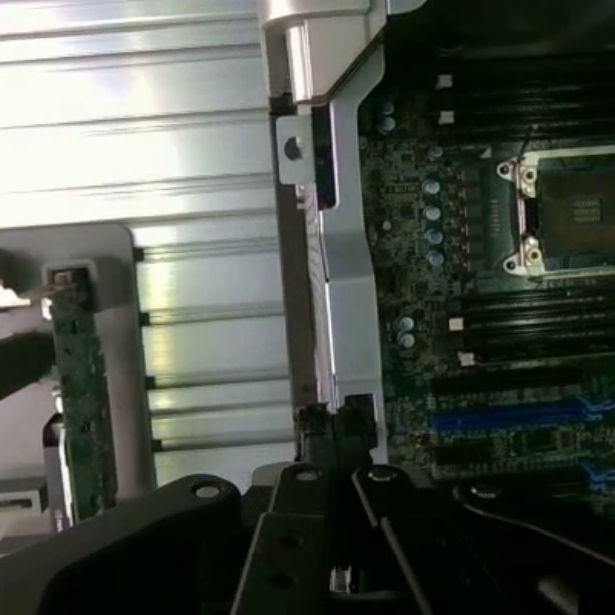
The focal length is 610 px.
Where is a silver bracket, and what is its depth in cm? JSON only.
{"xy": [293, 131], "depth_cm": 21.6}
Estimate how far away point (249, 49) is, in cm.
36.4
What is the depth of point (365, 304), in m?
0.20
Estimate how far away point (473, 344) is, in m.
0.35
